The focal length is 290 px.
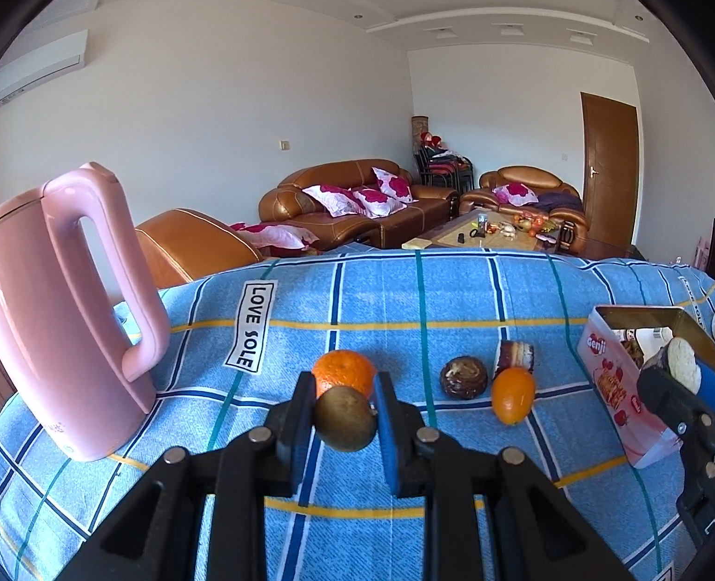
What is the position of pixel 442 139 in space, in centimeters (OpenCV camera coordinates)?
(131.4, -231.4, 377.1)

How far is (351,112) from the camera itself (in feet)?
9.40

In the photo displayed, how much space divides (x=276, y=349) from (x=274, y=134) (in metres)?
2.57

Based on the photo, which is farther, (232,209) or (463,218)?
(232,209)

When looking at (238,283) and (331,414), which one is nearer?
(331,414)

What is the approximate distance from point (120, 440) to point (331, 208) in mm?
2067

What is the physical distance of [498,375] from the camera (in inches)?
7.11

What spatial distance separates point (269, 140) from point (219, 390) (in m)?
2.56

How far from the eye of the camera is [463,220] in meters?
1.87

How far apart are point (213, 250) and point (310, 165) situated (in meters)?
2.09

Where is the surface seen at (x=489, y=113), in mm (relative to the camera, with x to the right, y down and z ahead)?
(1919, -2565, 3197)

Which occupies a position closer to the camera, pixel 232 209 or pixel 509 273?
pixel 509 273

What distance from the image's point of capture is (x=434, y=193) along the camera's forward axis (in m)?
3.18

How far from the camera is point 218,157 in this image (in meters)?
1.90

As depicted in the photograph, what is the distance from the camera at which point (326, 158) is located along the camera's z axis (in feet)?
9.08

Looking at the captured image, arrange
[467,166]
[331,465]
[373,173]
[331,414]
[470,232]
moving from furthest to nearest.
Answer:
[467,166] > [373,173] > [470,232] > [331,465] > [331,414]

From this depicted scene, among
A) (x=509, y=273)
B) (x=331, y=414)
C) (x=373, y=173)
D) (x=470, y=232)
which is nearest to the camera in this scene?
(x=331, y=414)

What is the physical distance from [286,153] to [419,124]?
253.2 centimetres

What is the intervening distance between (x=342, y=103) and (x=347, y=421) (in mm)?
3420

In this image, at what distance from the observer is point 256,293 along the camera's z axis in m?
0.27

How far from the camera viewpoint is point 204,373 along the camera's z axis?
0.719 ft

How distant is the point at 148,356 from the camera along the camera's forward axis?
0.553ft

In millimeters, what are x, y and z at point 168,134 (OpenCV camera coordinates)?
(-1355, -1178, 1506)
